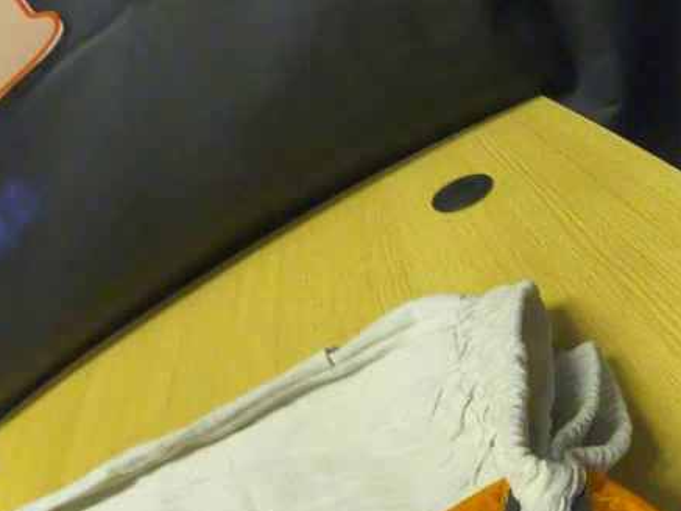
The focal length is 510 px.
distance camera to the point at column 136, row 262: 56.5 cm
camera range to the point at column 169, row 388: 41.8 cm
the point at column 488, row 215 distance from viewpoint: 36.7 cm
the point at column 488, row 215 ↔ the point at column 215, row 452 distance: 27.0 cm
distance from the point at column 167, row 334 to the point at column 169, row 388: 10.4 cm
